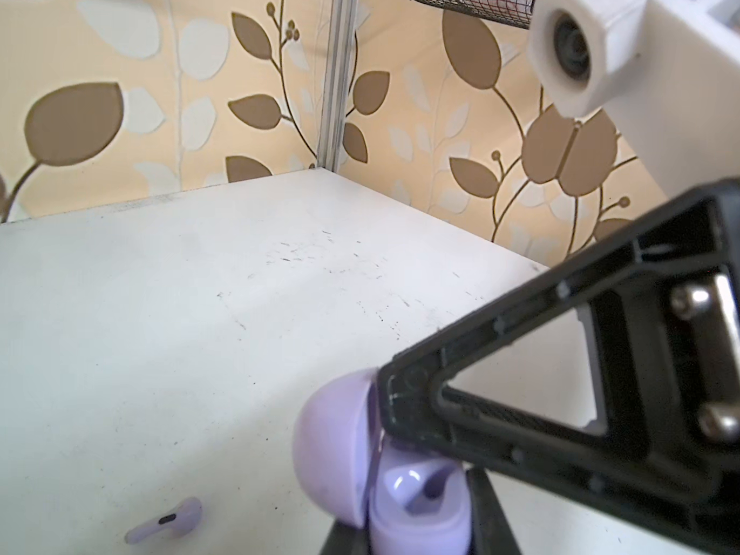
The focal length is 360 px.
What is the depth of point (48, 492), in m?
0.194
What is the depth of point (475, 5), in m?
0.514
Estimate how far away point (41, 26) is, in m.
0.361
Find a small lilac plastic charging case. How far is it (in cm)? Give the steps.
Position in the image: (413, 502)
Endpoints: (336, 518), (435, 455)
Size in the image = sqrt((435 - 336)^2 + (518 - 455)^2) = 117 px
Physical size ≈ 2.5 cm
Distance from the camera = focal length * physical size / size in the image = 360 * 2.5 / 117 = 7.7 cm
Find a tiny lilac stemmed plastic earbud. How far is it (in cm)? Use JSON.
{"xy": [180, 520], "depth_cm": 19.2}
